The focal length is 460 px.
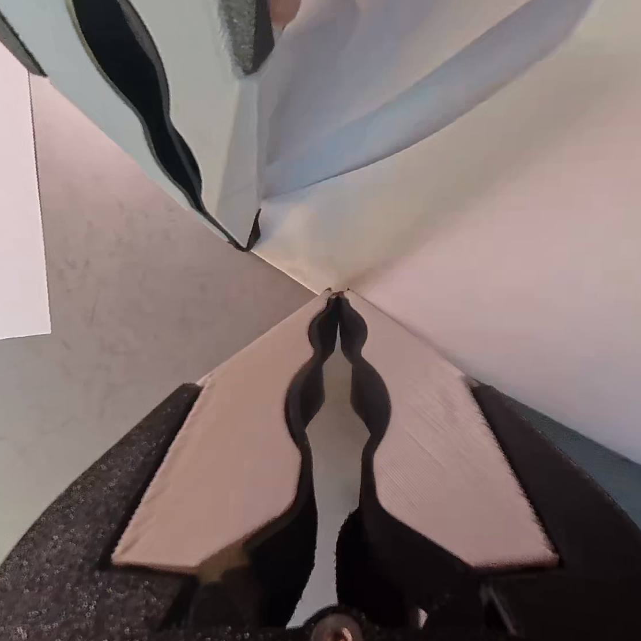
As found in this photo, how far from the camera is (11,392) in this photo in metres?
0.204

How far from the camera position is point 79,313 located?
7.60 inches

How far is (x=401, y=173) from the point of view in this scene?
150mm

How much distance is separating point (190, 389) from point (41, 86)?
17.3 cm

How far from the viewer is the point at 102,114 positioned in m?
0.130

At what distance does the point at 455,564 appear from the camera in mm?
61

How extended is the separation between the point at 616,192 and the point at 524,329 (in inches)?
1.77

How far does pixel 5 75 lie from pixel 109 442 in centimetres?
15.9

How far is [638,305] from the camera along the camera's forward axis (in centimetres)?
12.5

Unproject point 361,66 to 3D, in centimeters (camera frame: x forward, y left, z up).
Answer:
(15.5, -1.4, 8.1)

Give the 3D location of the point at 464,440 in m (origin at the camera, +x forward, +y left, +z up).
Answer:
(0.082, -0.027, -0.022)

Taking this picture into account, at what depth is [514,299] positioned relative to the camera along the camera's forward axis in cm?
13.6

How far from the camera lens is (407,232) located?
0.487 ft

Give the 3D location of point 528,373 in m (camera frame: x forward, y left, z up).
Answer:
(0.134, -0.063, -0.016)

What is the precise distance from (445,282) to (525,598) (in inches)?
3.93

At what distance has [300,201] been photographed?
0.530 feet
